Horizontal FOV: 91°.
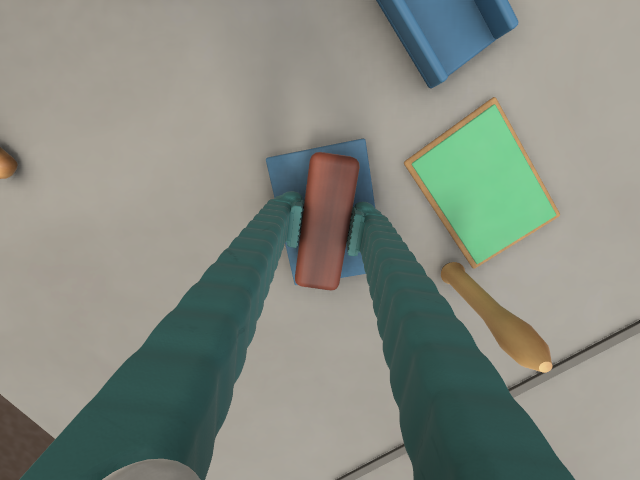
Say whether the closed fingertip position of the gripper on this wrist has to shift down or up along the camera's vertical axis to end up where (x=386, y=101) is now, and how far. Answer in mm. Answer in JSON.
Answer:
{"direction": "up", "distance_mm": 114}

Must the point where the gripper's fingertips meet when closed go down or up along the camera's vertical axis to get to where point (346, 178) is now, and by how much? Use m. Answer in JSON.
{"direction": "up", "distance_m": 0.037}

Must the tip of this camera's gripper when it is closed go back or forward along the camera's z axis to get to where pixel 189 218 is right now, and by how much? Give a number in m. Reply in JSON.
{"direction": "forward", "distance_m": 0.030}

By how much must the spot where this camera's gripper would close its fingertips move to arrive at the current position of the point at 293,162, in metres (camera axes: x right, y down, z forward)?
(-0.031, -0.060, 0.006)

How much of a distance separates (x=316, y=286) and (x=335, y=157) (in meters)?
0.123

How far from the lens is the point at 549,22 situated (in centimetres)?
27.4

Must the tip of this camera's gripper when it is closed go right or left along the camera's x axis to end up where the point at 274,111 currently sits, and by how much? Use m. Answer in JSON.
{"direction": "left", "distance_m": 0.049}

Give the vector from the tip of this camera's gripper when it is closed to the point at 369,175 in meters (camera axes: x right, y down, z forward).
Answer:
(0.044, -0.047, 0.008)

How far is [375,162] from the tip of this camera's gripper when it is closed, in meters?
0.079

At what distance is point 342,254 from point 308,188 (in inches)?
2.75

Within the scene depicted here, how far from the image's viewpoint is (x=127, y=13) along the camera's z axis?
0.920 feet

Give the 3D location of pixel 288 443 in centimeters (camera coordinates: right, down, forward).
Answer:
(-4.2, 27.1, 41.7)

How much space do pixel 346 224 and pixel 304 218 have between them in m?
0.039

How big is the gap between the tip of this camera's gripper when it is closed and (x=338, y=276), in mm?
54

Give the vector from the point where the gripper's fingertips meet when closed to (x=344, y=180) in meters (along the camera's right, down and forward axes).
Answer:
(0.016, -0.036, -0.027)

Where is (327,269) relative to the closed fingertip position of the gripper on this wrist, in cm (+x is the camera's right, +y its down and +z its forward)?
(0.2, 4.5, -0.3)

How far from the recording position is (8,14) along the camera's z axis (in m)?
0.283

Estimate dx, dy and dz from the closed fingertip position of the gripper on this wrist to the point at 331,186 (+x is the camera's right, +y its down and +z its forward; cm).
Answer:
(0.5, -3.1, -2.6)

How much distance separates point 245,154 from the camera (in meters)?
0.313

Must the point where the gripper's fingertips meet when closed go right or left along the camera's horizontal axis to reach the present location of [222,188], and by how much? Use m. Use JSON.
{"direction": "left", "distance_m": 0.106}
